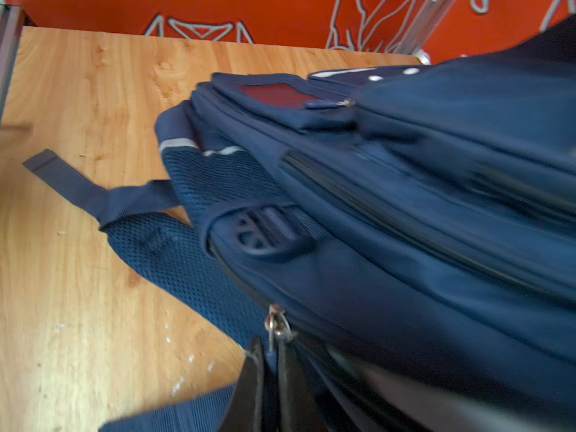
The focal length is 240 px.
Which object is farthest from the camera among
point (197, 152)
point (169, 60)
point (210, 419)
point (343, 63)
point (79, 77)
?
point (343, 63)

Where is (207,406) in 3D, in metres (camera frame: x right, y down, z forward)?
(-0.055, 0.121, 0.164)

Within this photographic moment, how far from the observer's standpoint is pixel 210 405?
166 millimetres

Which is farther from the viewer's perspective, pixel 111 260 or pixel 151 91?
pixel 151 91

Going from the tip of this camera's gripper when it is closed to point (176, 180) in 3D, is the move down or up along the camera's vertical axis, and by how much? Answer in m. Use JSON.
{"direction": "up", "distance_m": 0.079}

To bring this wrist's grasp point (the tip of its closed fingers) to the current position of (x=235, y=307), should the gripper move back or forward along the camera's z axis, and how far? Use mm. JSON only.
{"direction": "forward", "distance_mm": 102}

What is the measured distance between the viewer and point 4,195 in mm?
203

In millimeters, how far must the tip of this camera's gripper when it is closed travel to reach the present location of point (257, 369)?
21

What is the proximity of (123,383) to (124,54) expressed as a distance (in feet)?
1.24

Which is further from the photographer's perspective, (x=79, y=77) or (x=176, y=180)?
(x=79, y=77)

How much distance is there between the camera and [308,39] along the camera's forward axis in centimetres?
49.5

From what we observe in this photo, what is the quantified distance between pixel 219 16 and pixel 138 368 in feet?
1.60

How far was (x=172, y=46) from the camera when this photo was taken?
0.35 meters

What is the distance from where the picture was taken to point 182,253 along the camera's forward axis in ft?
0.69

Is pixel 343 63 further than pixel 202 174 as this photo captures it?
Yes

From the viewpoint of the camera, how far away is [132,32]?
0.37 m

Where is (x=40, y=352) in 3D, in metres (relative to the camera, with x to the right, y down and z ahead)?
(-0.182, 0.094, 0.168)

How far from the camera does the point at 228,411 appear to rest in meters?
0.06

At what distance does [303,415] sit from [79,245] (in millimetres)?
240

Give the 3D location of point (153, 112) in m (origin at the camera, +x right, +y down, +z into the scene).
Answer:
(-0.171, -0.122, 0.290)

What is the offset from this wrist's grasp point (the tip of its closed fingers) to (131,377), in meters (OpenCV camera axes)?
(-0.111, 0.067, 0.083)

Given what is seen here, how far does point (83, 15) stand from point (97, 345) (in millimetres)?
435

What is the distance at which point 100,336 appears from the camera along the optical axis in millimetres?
182

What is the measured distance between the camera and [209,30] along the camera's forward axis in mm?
413

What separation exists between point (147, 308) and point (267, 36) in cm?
48.3

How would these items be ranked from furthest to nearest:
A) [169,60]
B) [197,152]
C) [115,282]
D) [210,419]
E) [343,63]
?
[343,63], [169,60], [197,152], [115,282], [210,419]

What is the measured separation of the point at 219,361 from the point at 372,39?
65.0 centimetres
